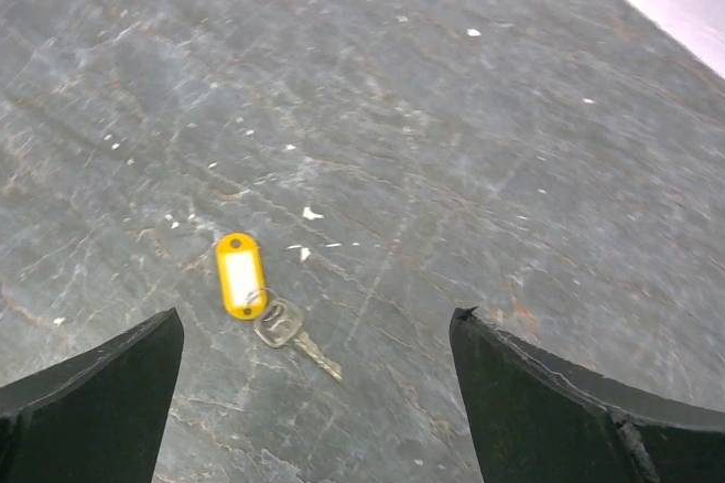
Hit the yellow tag at column 236, row 250 from its right side, as seen in the image: would it move toward the picture's middle?
(a) yes
(b) no
=> (b) no
If a banner gradually covered the image from the top down, which of the yellow tag at column 236, row 250 or the silver key at column 279, row 324 would be hidden first?
(a) the silver key
(b) the yellow tag
=> (b) the yellow tag
If you swept your eyes down from the top edge of the picture, which of the yellow tag at column 236, row 250 or the silver key at column 279, row 324 would you come to first?
(a) the silver key
(b) the yellow tag
=> (b) the yellow tag
